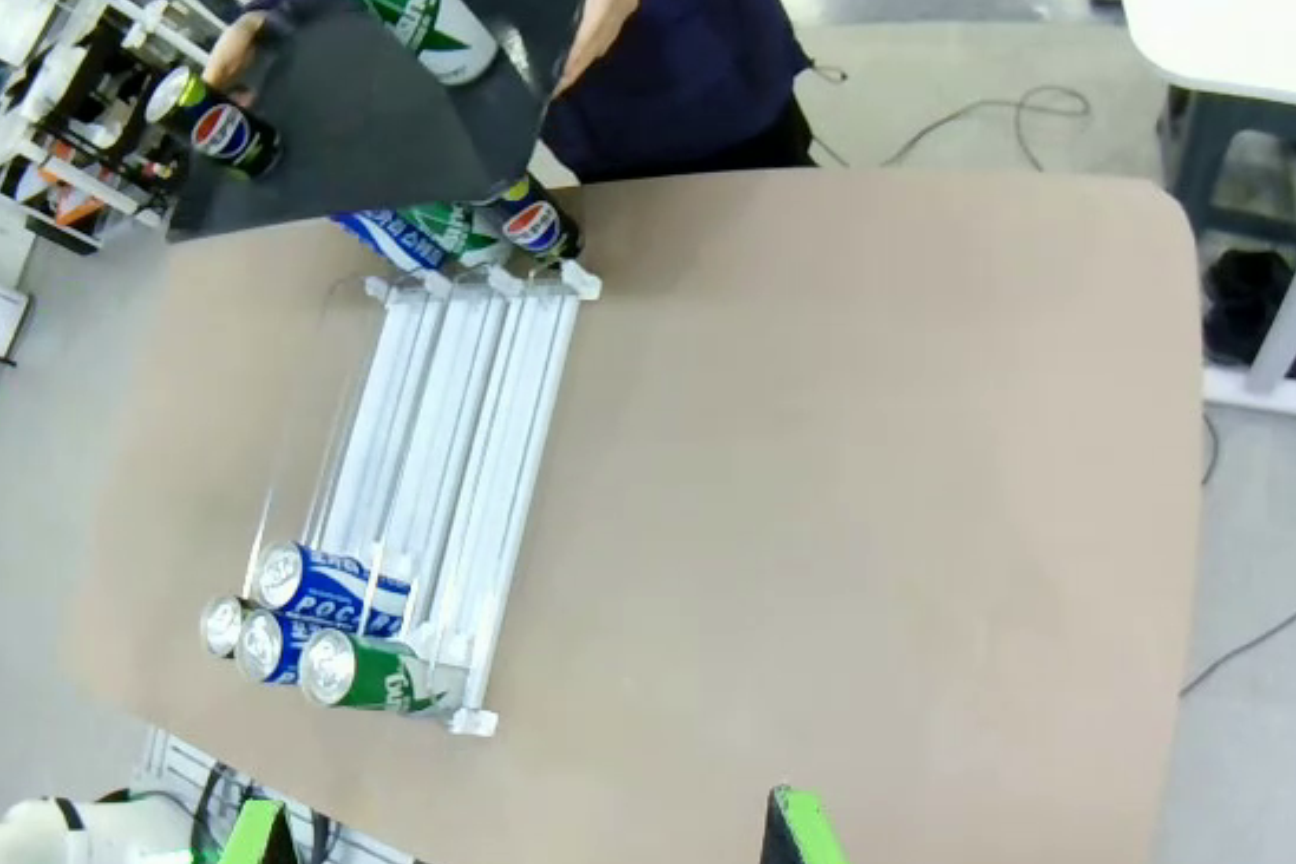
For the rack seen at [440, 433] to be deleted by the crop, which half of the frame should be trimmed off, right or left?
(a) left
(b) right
(a)

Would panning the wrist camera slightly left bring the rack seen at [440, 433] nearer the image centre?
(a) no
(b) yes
(b)

